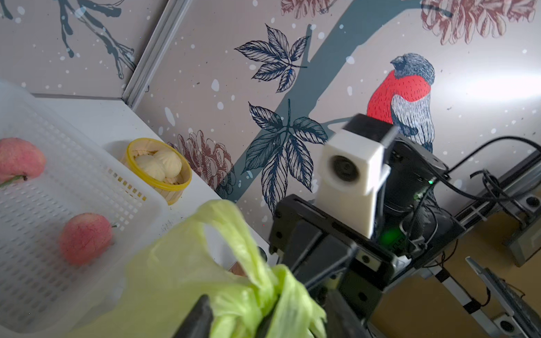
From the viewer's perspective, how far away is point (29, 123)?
38.8cm

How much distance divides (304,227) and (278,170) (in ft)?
1.952

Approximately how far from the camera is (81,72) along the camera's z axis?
0.644 meters

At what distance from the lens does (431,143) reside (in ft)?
2.146

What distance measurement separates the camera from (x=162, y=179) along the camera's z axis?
0.544 m

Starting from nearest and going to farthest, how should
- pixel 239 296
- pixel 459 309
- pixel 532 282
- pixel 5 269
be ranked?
pixel 239 296
pixel 5 269
pixel 532 282
pixel 459 309

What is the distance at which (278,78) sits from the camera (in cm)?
70.7

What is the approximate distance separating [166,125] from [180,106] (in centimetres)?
9.2

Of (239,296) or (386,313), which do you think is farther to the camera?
(386,313)

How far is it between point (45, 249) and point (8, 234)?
4.7 centimetres

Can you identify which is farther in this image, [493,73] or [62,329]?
[493,73]

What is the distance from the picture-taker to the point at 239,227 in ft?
0.410

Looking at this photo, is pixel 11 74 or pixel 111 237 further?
pixel 11 74

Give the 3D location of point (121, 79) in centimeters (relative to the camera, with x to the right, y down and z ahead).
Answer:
(-50.2, -28.2, 77.4)

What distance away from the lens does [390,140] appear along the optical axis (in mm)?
146

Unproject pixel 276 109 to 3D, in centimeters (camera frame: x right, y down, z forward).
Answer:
(1.6, -17.5, 73.0)

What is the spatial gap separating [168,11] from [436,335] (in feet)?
4.354

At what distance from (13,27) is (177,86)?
38.4 cm

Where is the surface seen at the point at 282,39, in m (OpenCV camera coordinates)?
(0.034, -0.351, 0.680)

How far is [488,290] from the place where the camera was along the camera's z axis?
0.640 metres

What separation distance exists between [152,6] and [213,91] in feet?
0.944

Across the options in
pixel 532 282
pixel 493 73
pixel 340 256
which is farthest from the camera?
pixel 532 282

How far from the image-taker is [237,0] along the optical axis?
684 mm
